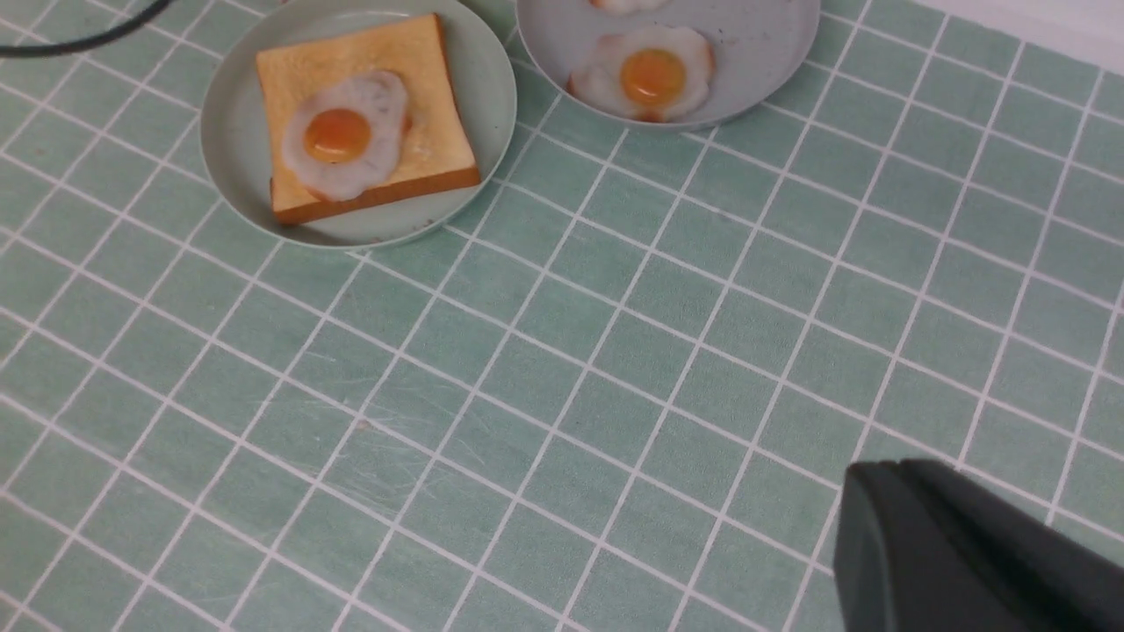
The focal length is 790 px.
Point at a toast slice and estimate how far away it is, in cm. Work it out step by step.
Pixel: (399, 46)
Edge pixels: (269, 140), (454, 99)
Span in pixels = √((454 - 269)² + (140 - 99)²) = 189 px
Actual span ≈ 11.0 cm
Depth = focal length × actual span / span in pixels = 790 × 11.0 / 189 = 46.0 cm
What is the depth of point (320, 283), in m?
0.455
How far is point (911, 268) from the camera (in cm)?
44.8
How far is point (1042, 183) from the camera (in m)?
0.466
